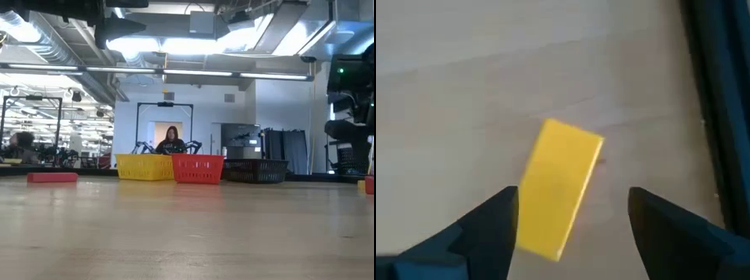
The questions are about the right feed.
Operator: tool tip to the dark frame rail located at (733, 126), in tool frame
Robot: Getting the fingertips onto the dark frame rail located at (733, 126) requires moving 75 millimeters to the right, 21 millimeters up and 27 millimeters forward.
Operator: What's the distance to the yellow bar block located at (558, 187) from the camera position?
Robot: Looking through the camera, the yellow bar block located at (558, 187) is about 126 millimeters away.
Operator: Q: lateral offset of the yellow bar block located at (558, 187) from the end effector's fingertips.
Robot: The lateral move that lines the hand up with the yellow bar block located at (558, 187) is 7 millimeters to the left.
